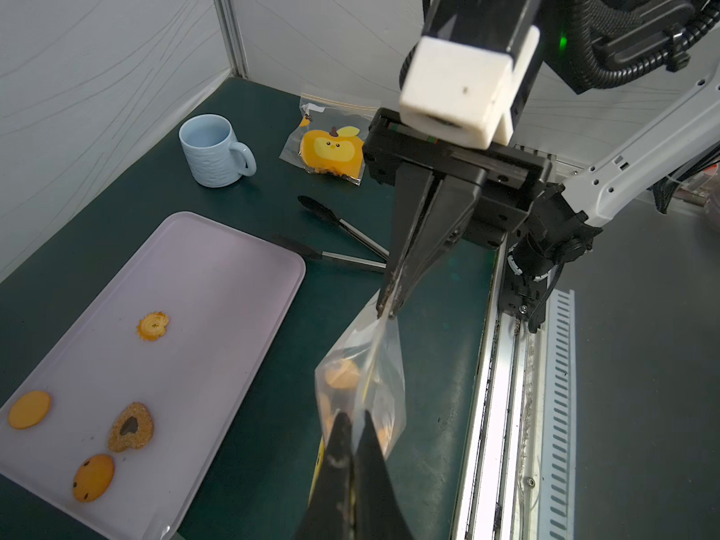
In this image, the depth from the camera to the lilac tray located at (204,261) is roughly 49.2 centimetres.
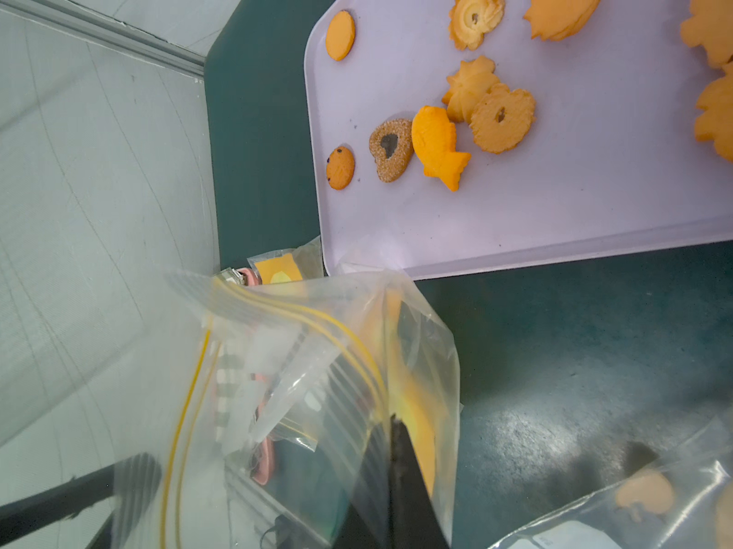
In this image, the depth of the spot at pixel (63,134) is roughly 51.2 centimetres.
